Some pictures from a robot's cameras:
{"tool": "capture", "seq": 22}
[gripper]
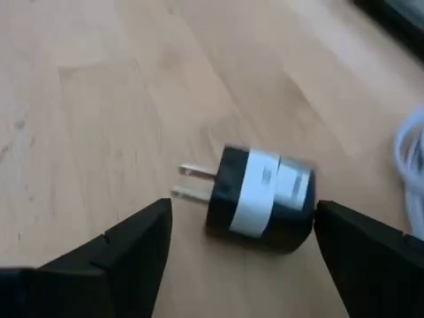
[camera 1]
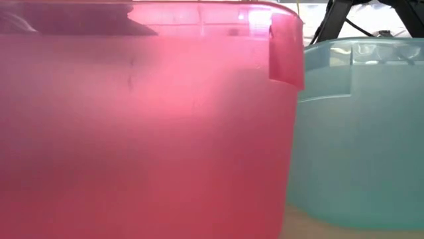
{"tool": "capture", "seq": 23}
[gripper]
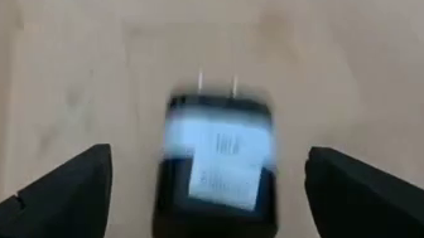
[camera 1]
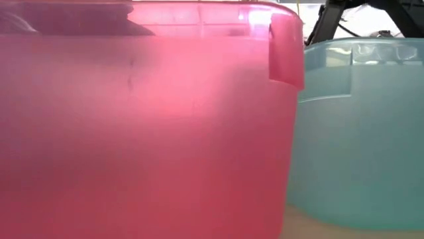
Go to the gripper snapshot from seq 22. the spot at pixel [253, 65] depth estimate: 0.185 m
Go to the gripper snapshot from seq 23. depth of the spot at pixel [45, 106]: 0.141 m
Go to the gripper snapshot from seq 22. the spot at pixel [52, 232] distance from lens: 0.115 m
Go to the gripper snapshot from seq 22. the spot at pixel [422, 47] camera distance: 0.213 m
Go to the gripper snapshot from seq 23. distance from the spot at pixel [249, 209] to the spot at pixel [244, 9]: 0.110 m
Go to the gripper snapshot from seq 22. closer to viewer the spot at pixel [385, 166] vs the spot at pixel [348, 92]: The spot at pixel [385, 166]
